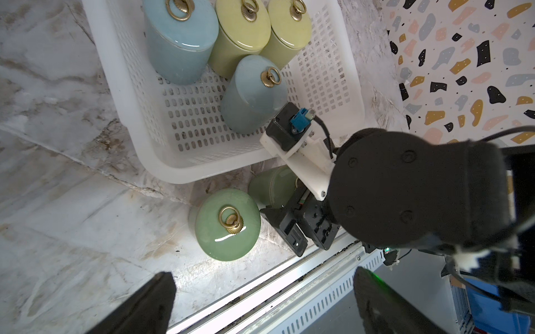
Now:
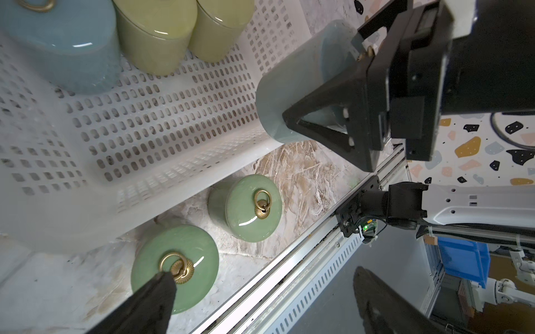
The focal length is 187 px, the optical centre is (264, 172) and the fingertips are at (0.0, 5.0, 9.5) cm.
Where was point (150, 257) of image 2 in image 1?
[212, 207]
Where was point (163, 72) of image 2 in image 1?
[231, 76]
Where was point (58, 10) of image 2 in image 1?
[188, 22]
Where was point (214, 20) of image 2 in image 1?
[280, 41]
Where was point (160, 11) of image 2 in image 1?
[246, 30]
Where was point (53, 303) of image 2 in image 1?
[124, 238]
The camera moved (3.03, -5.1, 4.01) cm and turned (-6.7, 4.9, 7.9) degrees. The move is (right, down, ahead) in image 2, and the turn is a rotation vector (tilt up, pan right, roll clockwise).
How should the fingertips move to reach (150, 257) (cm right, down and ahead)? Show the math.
Match in image 1: (212, 207)
Lens distortion: small
With the camera's turn undone = (212, 207) rotated by (6.7, -4.9, -7.9) degrees = (199, 193)
Parallax in y = 193 - 257 = -64 px
Pixels from centre = 193 - 172 = 21 px
Depth = (focal length * move down - pixels from centre * move ahead) / parallax = (187 * (-5.1) - 21 * 4.01) / (-64) = (-953.7 - 84.21) / (-64) = -1037.91 / (-64) = 16.2 cm
Right of the camera ~ -9.9 cm
Down from the camera ~ 6.9 cm
Offset = (right, down, depth) - fingertips = (-9.9, 6.9, 16.2) - (0.0, 5.0, 9.5) = (-9.9, 1.9, 6.7) cm
Would the fingertips close on that exact spot? no
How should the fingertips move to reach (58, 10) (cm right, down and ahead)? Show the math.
Match in image 1: (188, 22)
Lens distortion: small
With the camera's turn undone = (188, 22) rotated by (6.7, -4.9, -7.9) degrees = (134, -11)
Parallax in x = 134 - 58 = 76 px
Pixels from centre = 134 - 264 = -130 px
Depth = (focal length * move right - pixels from centre * move ahead) / parallax = (187 * 3.03 - (-130) * 4.01) / 76 = (566.61 - (-521.3)) / 76 = 1087.91 / 76 = 14.3 cm
Right of the camera ~ -15.8 cm
Down from the camera ~ -11.6 cm
Offset = (right, down, depth) - fingertips = (-15.8, -11.6, 14.3) - (0.0, 5.0, 9.5) = (-15.8, -16.6, 4.8) cm
Would the fingertips close on that exact spot? no
